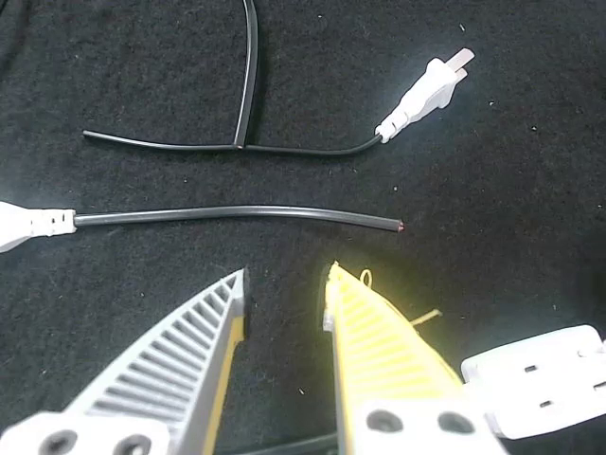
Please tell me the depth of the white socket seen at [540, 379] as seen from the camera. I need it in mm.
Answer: About 151 mm.
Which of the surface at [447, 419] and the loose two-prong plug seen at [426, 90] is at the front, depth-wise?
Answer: It's the surface at [447, 419].
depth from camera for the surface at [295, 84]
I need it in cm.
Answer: It's about 20.4 cm away.
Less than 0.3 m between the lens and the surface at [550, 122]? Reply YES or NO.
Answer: YES
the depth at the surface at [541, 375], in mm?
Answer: The depth is 151 mm.
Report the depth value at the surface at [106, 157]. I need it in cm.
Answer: Depth: 18.3 cm.
